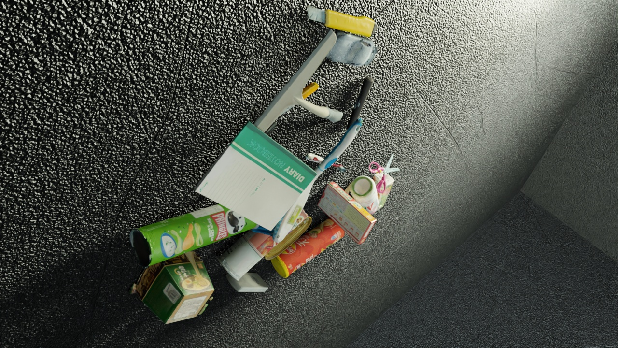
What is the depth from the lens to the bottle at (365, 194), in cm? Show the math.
Edges: (370, 177), (370, 213)
Real size across the view ≈ 10.1 cm
Size in the image = 213 − 177 = 36 px
Focal length ≈ 440 px
Distance from the camera = focal length × real size ÷ size in the image = 440 × 10.1 ÷ 36 = 123.4 cm
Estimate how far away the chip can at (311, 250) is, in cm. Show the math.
Edges: (275, 270), (338, 225)
Real size across the view ≈ 21.3 cm
Size in the image = √((338 − 275)² + (270 − 225)²) = 77 px
Distance from the camera = focal length × real size ÷ size in the image = 440 × 21.3 ÷ 77 = 121.7 cm
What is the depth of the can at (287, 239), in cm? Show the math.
Edges: (306, 213), (267, 260)
Real size across the view ≈ 14.8 cm
Size in the image = √((306 − 267)² + (260 − 213)²) = 61 px
Distance from the camera = focal length × real size ÷ size in the image = 440 × 14.8 ÷ 61 = 106.8 cm
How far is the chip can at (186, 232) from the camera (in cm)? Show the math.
Edges: (138, 260), (253, 222)
Real size across the view ≈ 22.4 cm
Size in the image = √((253 − 138)² + (260 − 222)²) = 121 px
Distance from the camera = focal length × real size ÷ size in the image = 440 × 22.4 ÷ 121 = 81.5 cm
